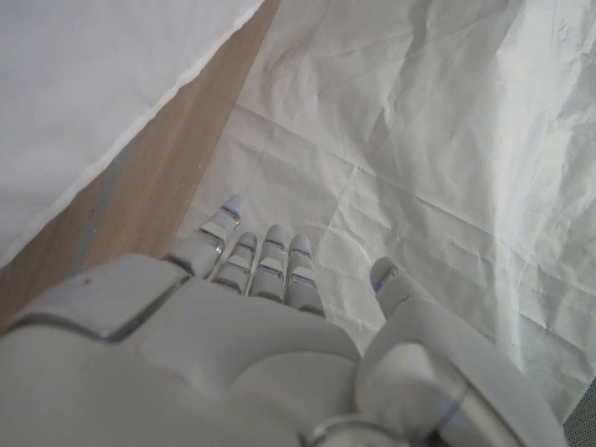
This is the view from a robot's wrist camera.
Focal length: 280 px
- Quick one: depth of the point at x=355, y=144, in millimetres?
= 501
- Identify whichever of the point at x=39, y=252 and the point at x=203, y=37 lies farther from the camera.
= point at x=203, y=37
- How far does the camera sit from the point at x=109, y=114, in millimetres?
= 198
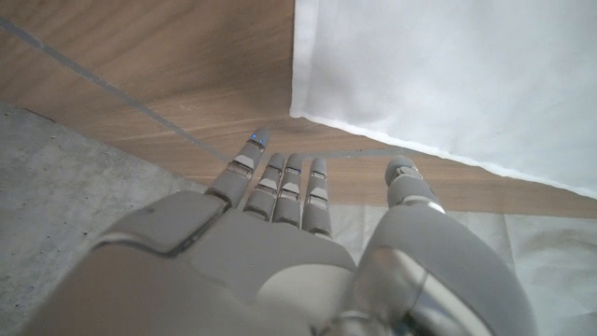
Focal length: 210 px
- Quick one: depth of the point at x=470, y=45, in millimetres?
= 117
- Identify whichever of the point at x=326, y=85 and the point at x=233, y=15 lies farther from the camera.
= point at x=326, y=85
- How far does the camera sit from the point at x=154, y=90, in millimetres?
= 205
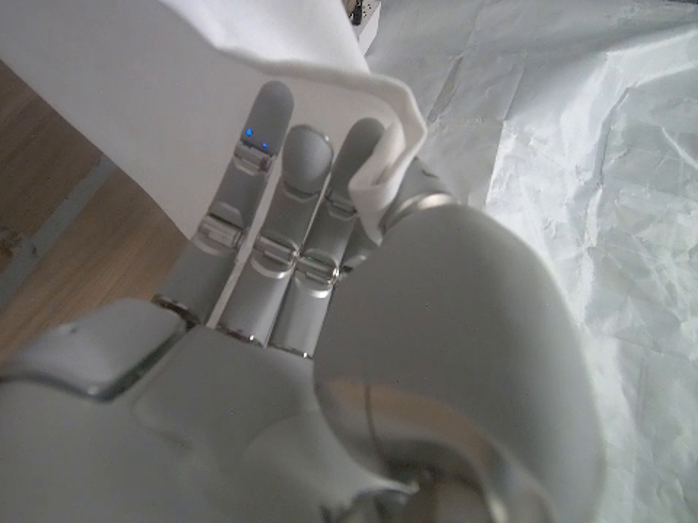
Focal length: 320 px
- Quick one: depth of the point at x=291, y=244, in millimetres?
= 109
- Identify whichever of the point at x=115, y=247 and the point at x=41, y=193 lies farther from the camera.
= point at x=115, y=247
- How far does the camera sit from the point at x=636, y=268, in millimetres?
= 522
